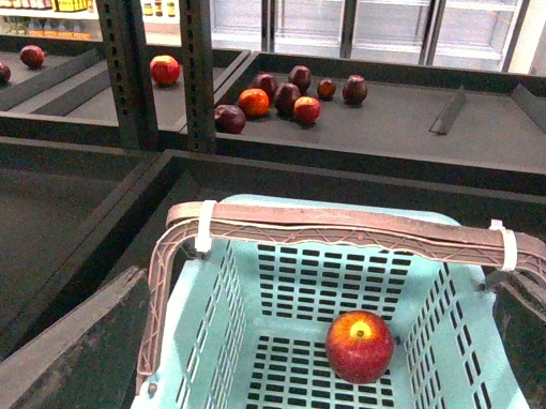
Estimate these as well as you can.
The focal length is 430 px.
the surface at 429,122 → the basket at pixel 292,284 length - 895 mm
the surface at 351,379 → the apple at pixel 359,345 length - 44 mm
the surface at 210,178 → the surface at 260,107 length - 442 mm
the surface at 197,158 → the surface at 317,110 length - 469 mm
the basket at pixel 292,284 z distance from camera - 564 mm
the apple at pixel 359,345 camera depth - 506 mm
deeper object, the surface at 197,158 vs the surface at 260,107 - the surface at 260,107
farther target (the surface at 210,178, the surface at 429,122) - the surface at 429,122
